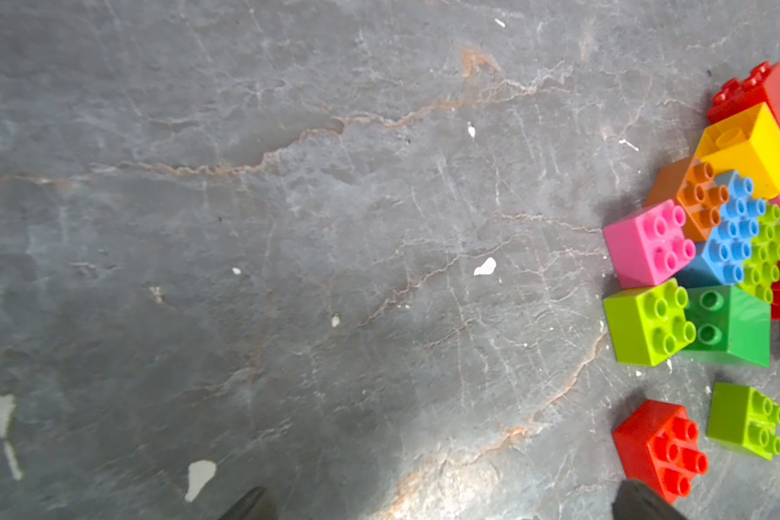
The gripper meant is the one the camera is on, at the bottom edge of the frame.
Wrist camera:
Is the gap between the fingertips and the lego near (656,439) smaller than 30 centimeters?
yes
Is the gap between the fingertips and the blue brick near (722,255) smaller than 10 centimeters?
no
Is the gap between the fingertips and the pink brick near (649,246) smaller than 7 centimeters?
no
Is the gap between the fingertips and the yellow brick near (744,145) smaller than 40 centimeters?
yes
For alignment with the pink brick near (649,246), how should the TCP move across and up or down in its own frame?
right 9.8 centimeters; up 2.7 centimeters
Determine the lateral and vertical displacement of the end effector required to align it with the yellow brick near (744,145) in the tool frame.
right 16.7 centimeters; up 6.3 centimeters
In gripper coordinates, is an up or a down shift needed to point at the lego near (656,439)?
down
